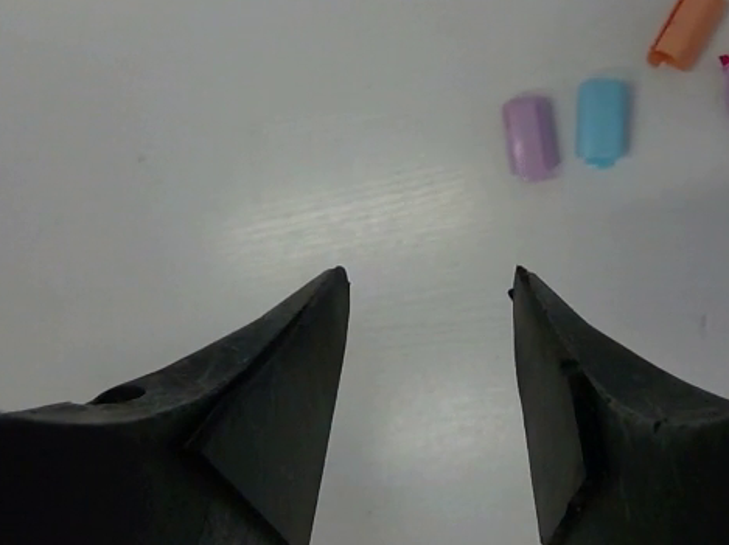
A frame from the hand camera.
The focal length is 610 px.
Q1. How far are the pincers' tips from the blue cap at x=603, y=97? [cm] Round it.
A1. 19 cm

Q2. How far to go forward till I'm level with the purple cap at x=527, y=115? [cm] Round it.
A2. 16 cm

Q3. Robot, how far are your fingertips from the orange cap at x=697, y=14? [cm] Round it.
A3. 22 cm

